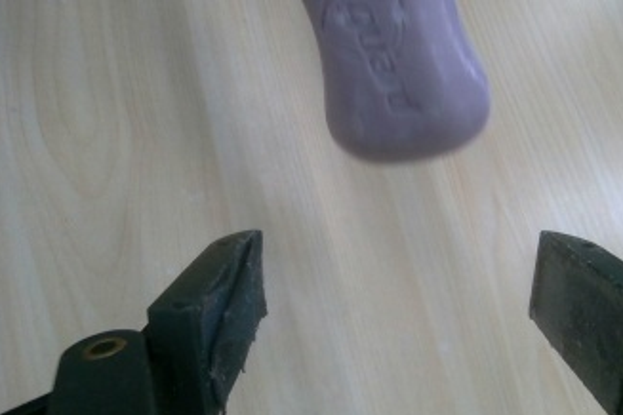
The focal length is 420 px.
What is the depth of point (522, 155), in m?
0.265
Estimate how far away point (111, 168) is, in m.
0.156
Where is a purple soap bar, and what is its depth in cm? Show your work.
Position in the image: (406, 84)
Endpoints: (326, 86), (476, 56)
Apparent size = sqrt((476 - 326)^2 + (86 - 56)^2) = 153 px
Real size: about 4.4 cm
Distance from the camera = focal length * real size / apparent size = 420 * 4.4 / 153 = 12.1 cm
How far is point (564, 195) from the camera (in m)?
0.273
